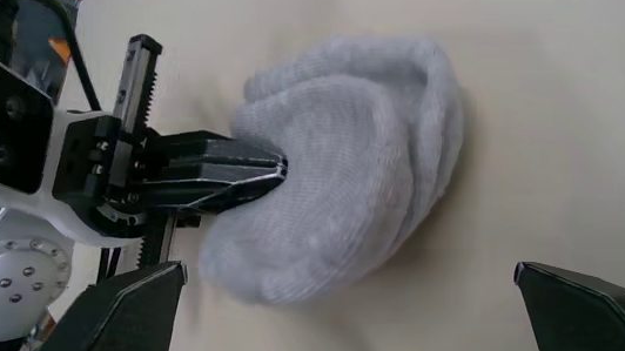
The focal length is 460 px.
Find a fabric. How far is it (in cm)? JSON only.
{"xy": [362, 113], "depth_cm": 12.9}
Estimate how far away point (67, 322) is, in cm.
6.6
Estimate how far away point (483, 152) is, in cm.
13.8
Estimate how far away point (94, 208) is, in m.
0.199
